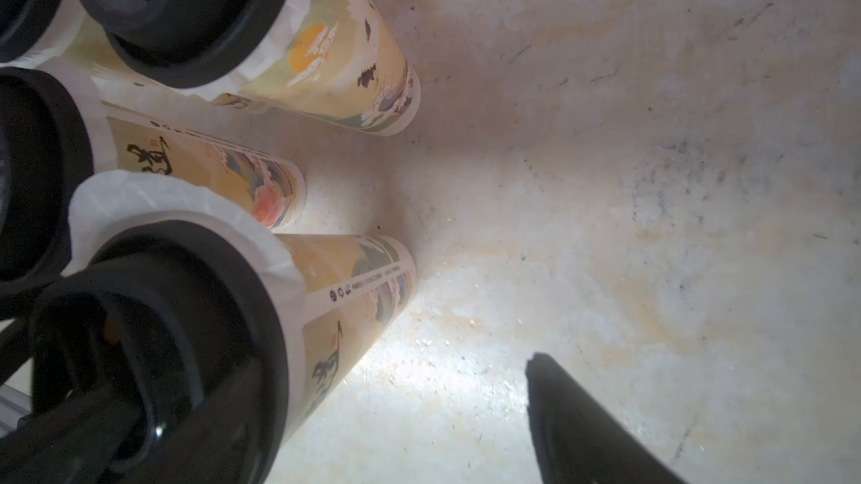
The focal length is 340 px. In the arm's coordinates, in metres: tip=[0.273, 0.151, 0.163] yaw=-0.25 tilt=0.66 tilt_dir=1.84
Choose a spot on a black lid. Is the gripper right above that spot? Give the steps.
Black lid: pixel (3, 158)
Where the gripper would land: (474, 291)
Error right in the image ≈ -0.149 m
Error up in the image ≈ 0.065 m
Image right, in the arm's axes = (cos(yaw), sin(yaw)) = (cos(-0.25), sin(-0.25)) = (0.969, -0.247)
Image up, in the arm's axes = (-sin(yaw), cos(yaw)) = (0.247, 0.969)
Move = error right × image right + error up × image up = -0.149 × (0.969, -0.247) + 0.065 × (0.247, 0.969) = (-0.128, 0.100) m
New position = tip + move = (0.273, 0.151) + (-0.128, 0.100) = (0.145, 0.251) m
Distance to move = √((-0.128)² + 0.100²) = 0.162 m
Lined up (within 0.02 m)? 0.162 ≥ 0.02, so no
